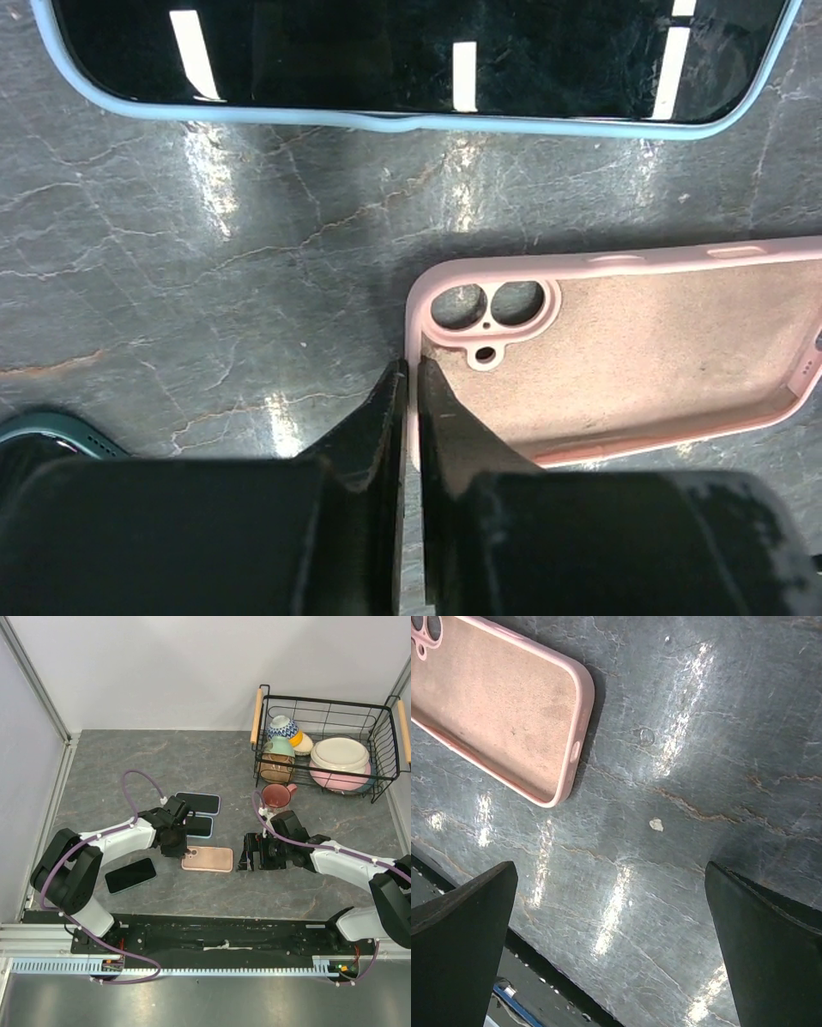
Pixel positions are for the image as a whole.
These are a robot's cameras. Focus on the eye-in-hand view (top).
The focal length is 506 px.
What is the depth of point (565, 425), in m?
0.180
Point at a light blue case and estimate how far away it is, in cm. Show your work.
Location: (424, 52)
Edges: (57, 69), (771, 69)
Apparent span = 771 - 57 = 714 px
True span: about 15.0 cm
Distance from the camera = focal length * true span / apparent span = 506 * 15.0 / 714 = 10.6 cm
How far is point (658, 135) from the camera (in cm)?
12.0
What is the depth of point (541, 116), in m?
0.112
